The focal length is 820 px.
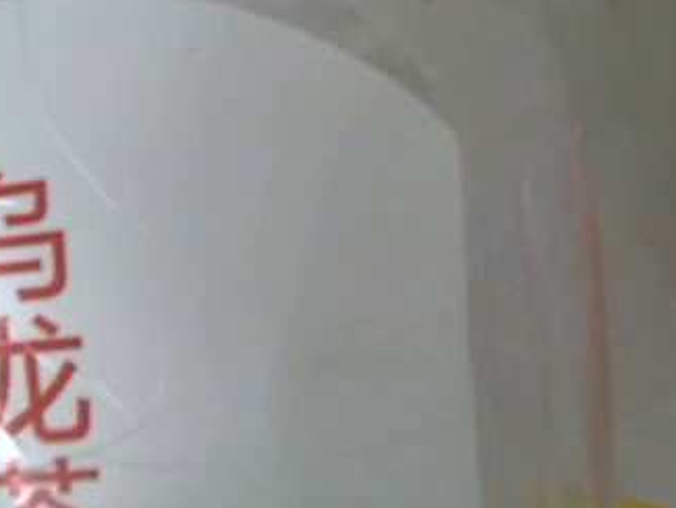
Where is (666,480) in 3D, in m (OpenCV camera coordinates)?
(0.061, 0.042, 0.161)

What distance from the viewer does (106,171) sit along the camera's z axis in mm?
48

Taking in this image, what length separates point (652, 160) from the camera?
0.534 ft

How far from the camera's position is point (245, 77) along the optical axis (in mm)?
50

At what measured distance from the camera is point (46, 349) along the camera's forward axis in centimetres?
4.7

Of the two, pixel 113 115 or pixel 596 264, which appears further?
pixel 596 264

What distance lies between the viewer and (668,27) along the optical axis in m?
0.16

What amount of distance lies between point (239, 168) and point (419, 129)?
0.042ft

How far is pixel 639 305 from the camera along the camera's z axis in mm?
162

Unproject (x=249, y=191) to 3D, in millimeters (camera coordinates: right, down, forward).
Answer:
(-5, -4, 50)

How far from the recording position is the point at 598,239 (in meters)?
0.16

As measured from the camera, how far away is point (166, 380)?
4.8cm

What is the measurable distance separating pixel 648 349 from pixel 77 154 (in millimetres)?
138

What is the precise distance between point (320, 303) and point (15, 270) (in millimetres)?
19

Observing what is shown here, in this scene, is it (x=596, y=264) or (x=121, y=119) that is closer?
(x=121, y=119)

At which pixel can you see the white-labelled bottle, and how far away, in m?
[129,341], 0.048 m
